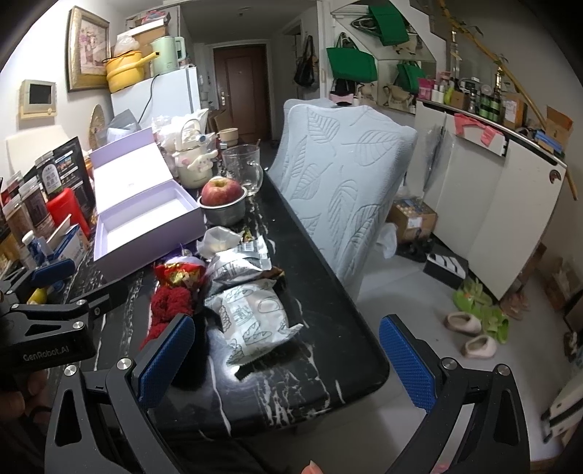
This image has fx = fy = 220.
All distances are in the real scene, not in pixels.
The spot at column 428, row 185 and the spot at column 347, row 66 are 1.19 m apart.
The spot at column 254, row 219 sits 0.44 m from the camera.
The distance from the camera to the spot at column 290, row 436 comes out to 0.64 m.
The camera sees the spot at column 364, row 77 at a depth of 1.43 m.
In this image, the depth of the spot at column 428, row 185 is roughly 1.36 m.
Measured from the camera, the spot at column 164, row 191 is 0.50 m away.
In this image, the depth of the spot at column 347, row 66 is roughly 1.37 m.
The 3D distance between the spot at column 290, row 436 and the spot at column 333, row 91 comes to 2.39 m.
